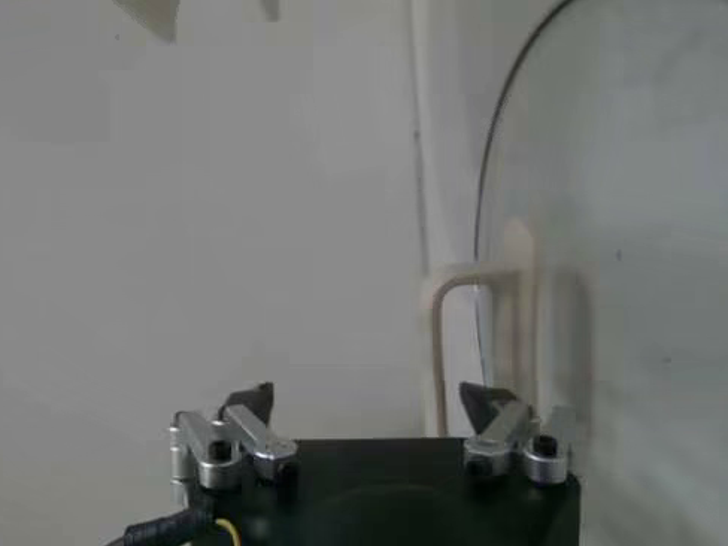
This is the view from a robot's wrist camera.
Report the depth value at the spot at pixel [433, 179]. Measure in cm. Maybe 48.8 centimetres.
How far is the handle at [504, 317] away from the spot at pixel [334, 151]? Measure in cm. That's roughly 38.3 centimetres.
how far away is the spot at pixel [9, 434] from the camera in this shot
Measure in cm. About 56.8 centimetres.
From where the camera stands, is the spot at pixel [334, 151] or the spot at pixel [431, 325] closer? It looks like the spot at pixel [431, 325] is nearer.
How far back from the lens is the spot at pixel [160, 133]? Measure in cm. 52.8 centimetres from the camera.
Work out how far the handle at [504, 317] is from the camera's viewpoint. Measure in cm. Around 20.0 centimetres.
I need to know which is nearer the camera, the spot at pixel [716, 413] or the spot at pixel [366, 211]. It looks like the spot at pixel [716, 413] is nearer.
